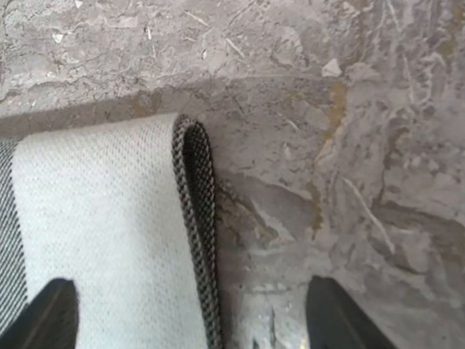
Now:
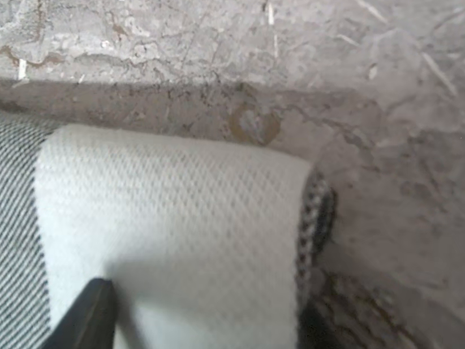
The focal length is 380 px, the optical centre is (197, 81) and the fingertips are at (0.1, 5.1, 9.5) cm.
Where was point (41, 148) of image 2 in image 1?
[15, 149]
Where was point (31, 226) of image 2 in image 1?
[9, 207]
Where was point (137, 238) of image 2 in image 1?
[85, 185]
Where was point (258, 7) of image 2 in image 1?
[141, 30]
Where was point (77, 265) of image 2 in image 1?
[44, 224]
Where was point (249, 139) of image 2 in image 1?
[145, 112]
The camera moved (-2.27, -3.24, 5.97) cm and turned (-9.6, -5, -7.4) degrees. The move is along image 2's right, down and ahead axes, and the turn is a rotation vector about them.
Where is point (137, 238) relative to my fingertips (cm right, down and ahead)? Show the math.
In image 1: (85, 185)
Lens distortion: small
With the camera's turn undone = (85, 185) rotated by (9.6, 5, 7.4) degrees = (115, 105)
Shift in y = 105 - 238 = -133 px
Pixels from centre = 105 - 81 = 24 px
Depth = (focal length · move down - pixels from centre · move ahead) / shift = (380 · (-3.24) - 24 · 5.97) / (-133) = (-1231.2 - 143.28) / (-133) = -1374.48 / (-133) = 10.3 cm
Right of the camera ≈ -1.6 cm
Down from the camera ≈ 4.0 cm
From the fingertips = (right, down, depth) - fingertips = (-1.6, 4.0, 10.3) - (0.1, 5.1, 9.5) = (-1.7, -1.1, 0.8) cm
Would the fingertips close on that exact spot? maybe
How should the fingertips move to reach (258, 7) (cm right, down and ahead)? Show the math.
In image 1: (141, 30)
Lens distortion: small
With the camera's turn undone = (141, 30) rotated by (9.6, 5, 7.4) degrees = (184, -41)
Shift in x = 184 - 258 = -74 px
Pixels from centre = 184 - 197 = -13 px
Depth = (focal length · move right - pixels from centre · move ahead) / shift = (380 · (-2.27) - (-13) · 5.97) / (-74) = (-862.6 - (-77.61)) / (-74) = -784.99 / (-74) = 10.6 cm
Right of the camera ≈ 1.7 cm
Down from the camera ≈ -1.9 cm
From the fingertips = (right, down, depth) - fingertips = (1.7, -1.9, 10.6) - (0.1, 5.1, 9.5) = (1.6, -7.0, 1.1) cm
Would the fingertips close on that exact spot? no
